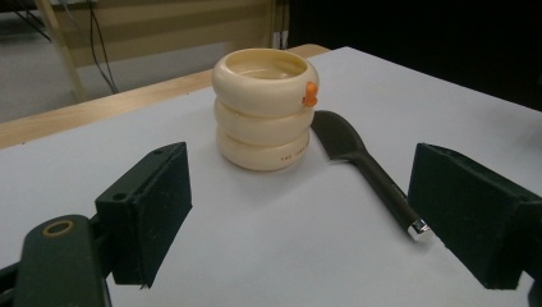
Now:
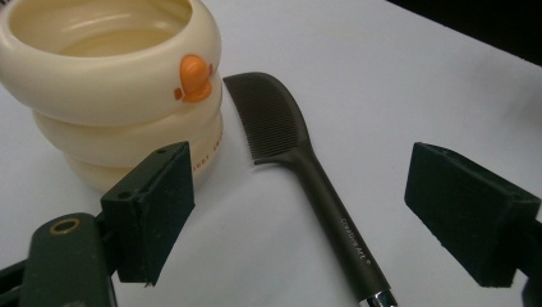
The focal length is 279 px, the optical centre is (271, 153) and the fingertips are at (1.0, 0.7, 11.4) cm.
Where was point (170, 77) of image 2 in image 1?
[300, 91]
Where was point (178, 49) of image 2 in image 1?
[304, 79]
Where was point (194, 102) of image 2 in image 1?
[309, 107]
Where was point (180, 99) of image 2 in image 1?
[303, 103]
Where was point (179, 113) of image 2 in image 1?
[296, 115]
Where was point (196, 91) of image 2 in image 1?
[311, 100]
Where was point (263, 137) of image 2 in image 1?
[334, 145]
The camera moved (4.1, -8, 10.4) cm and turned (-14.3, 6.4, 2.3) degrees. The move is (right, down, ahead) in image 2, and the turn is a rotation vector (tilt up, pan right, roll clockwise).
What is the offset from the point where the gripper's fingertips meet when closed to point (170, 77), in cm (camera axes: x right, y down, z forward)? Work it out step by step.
Same point in image 1: (300, 91)
Lens distortion: small
With the camera's turn undone = (300, 91) rotated by (14.3, -6.4, -2.3) degrees = (266, 12)
Shift in x = 266 - 170 = 96 px
Pixels from centre = 266 - 271 = -5 px
Depth = (focal length · move right - pixels from centre · move ahead) / shift = (279 · 4.1 - (-5) · 10.4) / 96 = (1143.9 - (-52)) / 96 = 1195.9 / 96 = 12.5 cm
Right of the camera = (x - centre x) · depth / focal length = (170 - 271) · 12.5 / 279 = -4.5 cm
Down from the camera = (y - centre y) · depth / focal length = (77 - 153) · 12.5 / 279 = -3.4 cm
From the fingertips = (right, down, depth) - fingertips = (-4.5, -3.4, 12.5) - (1.0, 0.7, 11.4) = (-5.5, -4.1, 1.1) cm
Between the fingers? no
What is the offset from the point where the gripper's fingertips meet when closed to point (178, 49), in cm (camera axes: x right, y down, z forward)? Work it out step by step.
Same point in image 1: (304, 79)
Lens distortion: small
With the camera's turn undone = (304, 79) rotated by (14.3, -6.4, -2.3) degrees = (270, -3)
Shift in x = 270 - 178 = 92 px
Pixels from centre = 270 - 271 = -1 px
Depth = (focal length · move right - pixels from centre · move ahead) / shift = (279 · 4.1 - (-1) · 10.4) / 92 = (1143.9 - (-10.4)) / 92 = 1154.3 / 92 = 12.5 cm
Right of the camera = (x - centre x) · depth / focal length = (178 - 271) · 12.5 / 279 = -4.2 cm
Down from the camera = (y - centre y) · depth / focal length = (49 - 153) · 12.5 / 279 = -4.7 cm
From the fingertips = (right, down, depth) - fingertips = (-4.2, -4.7, 12.5) - (1.0, 0.7, 11.4) = (-5.2, -5.4, 1.1) cm
Between the fingers? no
